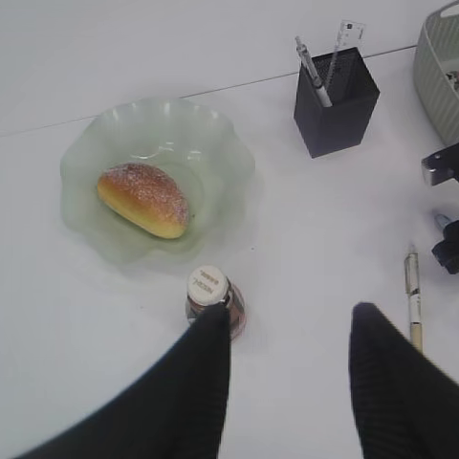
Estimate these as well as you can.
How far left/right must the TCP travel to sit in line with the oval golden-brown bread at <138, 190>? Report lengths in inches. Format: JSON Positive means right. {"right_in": -6.4}
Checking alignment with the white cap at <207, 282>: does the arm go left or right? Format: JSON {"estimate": "left"}
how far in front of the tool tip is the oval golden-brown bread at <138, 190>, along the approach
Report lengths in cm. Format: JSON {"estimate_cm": 39.0}
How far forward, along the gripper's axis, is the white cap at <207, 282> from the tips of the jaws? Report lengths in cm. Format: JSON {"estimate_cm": 23.0}
